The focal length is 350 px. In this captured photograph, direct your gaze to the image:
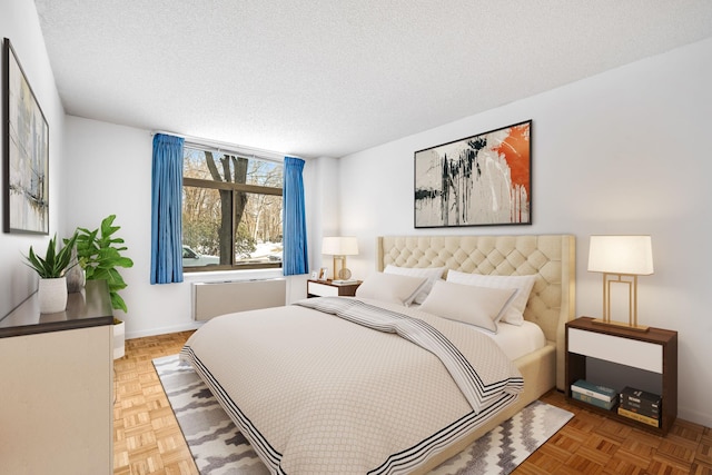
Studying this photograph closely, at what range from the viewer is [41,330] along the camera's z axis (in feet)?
3.76

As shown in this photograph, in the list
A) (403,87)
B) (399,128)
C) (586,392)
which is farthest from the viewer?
(399,128)

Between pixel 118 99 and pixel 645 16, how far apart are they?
4.15 metres

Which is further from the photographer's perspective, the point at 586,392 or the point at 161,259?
the point at 161,259

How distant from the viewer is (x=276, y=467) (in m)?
1.44

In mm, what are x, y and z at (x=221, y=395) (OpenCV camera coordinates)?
(-804, 947, 2092)

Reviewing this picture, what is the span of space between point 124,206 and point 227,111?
5.82 ft

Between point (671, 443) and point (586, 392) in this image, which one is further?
point (586, 392)

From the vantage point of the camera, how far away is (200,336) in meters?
2.80

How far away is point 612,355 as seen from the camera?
236 centimetres

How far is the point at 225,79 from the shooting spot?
2.85m

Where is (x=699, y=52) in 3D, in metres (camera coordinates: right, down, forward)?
(2.29, -1.23, 2.33)

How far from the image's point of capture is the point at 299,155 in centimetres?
536

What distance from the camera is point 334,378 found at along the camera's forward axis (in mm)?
1658

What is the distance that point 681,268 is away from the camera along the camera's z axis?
2387 mm

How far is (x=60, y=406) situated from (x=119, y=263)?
8.96ft

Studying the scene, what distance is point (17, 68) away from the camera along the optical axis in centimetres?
160

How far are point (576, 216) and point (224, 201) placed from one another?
4.24 metres

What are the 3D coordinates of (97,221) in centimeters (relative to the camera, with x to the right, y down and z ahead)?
(-292, -18, 394)

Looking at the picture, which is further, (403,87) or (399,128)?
(399,128)

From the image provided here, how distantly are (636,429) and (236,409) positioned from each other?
2.51 m

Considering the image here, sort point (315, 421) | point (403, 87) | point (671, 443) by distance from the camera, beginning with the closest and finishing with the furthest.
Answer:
point (315, 421), point (671, 443), point (403, 87)

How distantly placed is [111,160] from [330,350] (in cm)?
367
